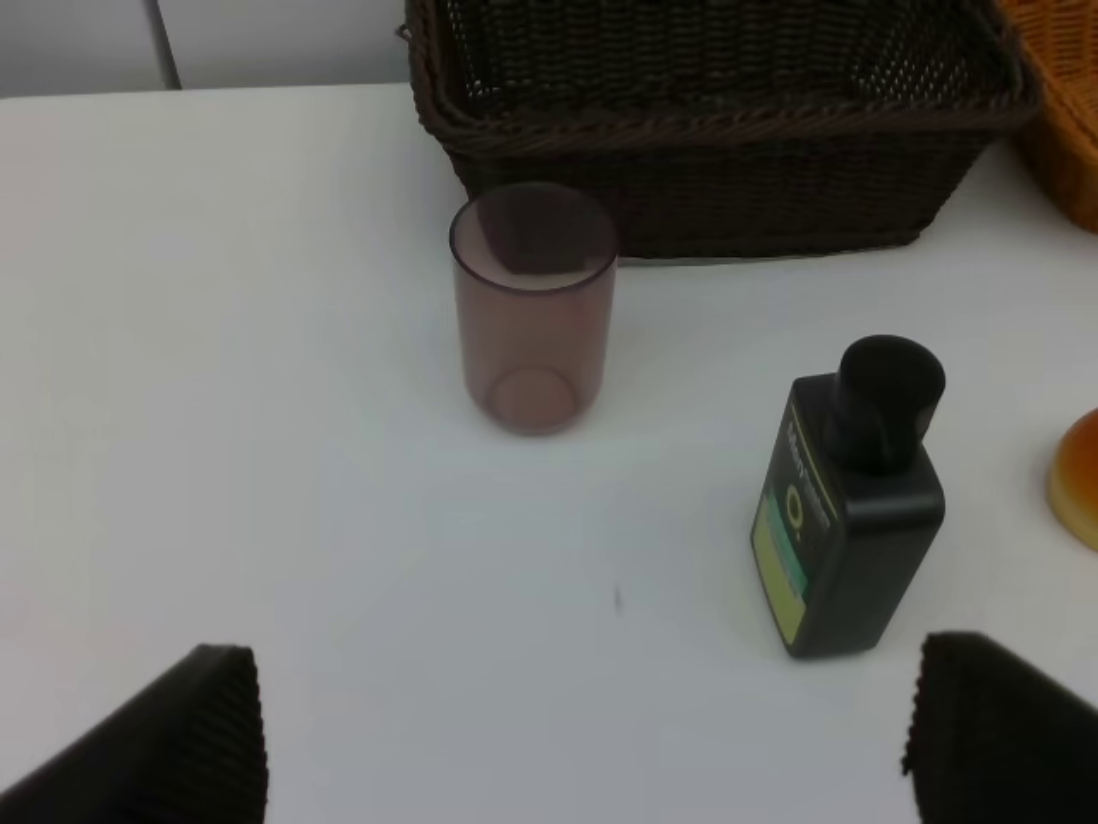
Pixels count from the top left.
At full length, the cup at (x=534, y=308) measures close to 0.110 m.
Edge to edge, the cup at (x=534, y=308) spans 0.063 m.
